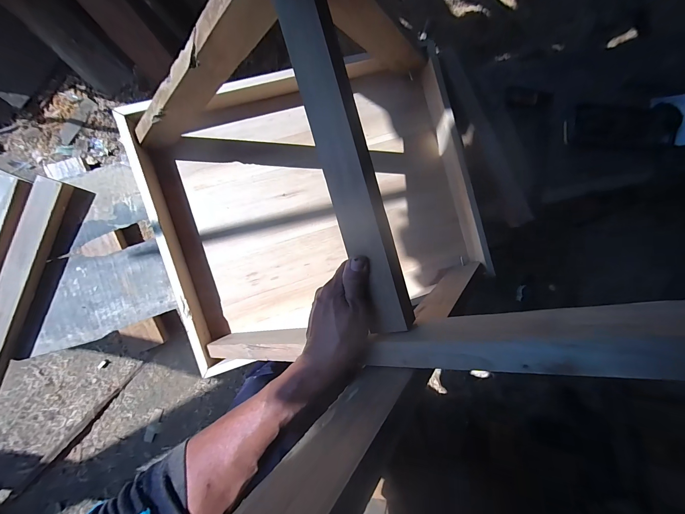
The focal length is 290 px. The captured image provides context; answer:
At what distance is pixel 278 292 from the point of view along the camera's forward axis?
616mm

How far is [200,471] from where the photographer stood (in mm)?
241

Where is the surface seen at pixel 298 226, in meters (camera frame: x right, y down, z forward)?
(-0.096, -0.066, 0.625)

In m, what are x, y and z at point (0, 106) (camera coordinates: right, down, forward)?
(-1.121, -0.492, 0.946)

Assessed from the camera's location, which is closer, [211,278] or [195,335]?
[195,335]

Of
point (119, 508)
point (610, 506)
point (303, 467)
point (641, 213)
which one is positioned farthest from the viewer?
point (610, 506)

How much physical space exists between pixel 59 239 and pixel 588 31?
6.305 ft

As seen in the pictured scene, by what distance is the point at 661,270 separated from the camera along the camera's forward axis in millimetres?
1181

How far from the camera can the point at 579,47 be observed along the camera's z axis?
1211 millimetres

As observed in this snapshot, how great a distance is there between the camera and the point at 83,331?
0.580 metres

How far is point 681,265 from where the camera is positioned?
113.6cm

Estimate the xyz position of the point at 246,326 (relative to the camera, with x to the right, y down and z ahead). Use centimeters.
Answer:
(-20.0, 14.4, 60.2)

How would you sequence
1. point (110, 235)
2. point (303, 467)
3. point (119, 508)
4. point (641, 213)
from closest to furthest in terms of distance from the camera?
1. point (303, 467)
2. point (119, 508)
3. point (110, 235)
4. point (641, 213)

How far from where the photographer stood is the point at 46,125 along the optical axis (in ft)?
3.191

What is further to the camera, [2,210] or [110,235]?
[110,235]

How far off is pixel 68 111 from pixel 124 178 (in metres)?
0.686

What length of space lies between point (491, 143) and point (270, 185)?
1.657ft

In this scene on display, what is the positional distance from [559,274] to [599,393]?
60.8 cm

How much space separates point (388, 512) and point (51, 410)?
1172mm

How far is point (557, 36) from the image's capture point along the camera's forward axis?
1206 millimetres

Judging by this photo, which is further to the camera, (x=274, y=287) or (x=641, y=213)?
(x=641, y=213)

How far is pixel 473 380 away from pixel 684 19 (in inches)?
60.88

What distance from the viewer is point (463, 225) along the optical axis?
660 mm
